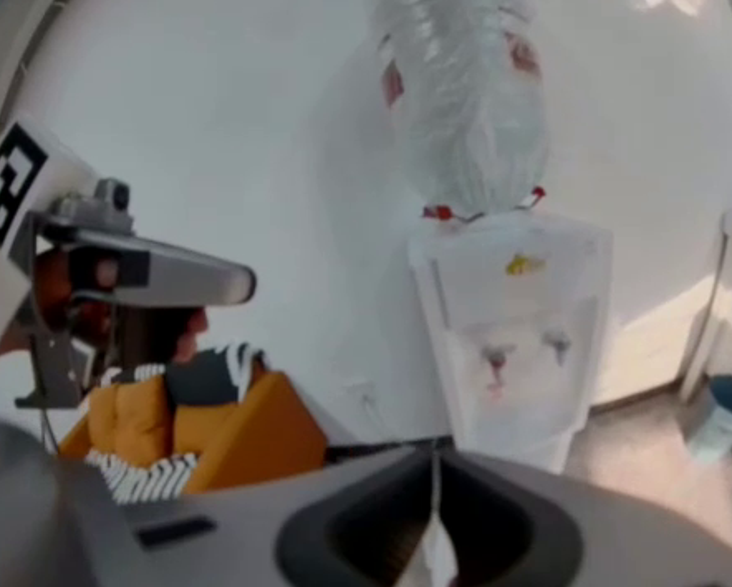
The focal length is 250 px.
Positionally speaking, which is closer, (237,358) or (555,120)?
(555,120)

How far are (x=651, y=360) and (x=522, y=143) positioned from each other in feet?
3.215

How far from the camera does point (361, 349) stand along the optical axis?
2.385ft

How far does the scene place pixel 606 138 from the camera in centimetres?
37.1

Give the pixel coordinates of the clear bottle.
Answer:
[464,75]

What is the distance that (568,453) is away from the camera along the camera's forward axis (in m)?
0.593

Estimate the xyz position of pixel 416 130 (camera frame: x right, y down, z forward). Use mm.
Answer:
(59, -230, 318)

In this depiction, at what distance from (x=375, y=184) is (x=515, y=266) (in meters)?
0.389

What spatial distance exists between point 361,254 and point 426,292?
0.340 metres

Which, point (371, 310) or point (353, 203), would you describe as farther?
point (371, 310)

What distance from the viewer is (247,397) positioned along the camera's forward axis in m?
0.703

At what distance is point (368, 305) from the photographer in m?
0.670

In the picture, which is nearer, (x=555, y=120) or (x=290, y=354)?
(x=555, y=120)

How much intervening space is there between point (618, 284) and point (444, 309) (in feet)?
2.052

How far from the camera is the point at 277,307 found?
2.407 feet

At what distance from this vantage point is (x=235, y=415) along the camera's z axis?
63.5 cm

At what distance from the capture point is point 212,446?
1.755ft

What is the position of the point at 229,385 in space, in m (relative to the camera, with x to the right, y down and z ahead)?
(-0.470, 0.290, 0.789)
